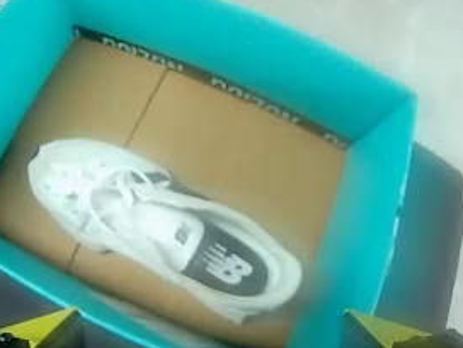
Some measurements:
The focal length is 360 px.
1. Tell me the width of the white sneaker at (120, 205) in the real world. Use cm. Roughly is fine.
7
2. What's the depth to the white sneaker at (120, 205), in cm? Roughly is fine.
31
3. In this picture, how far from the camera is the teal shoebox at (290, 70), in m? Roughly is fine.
0.35
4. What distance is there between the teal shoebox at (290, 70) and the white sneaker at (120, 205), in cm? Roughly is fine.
21
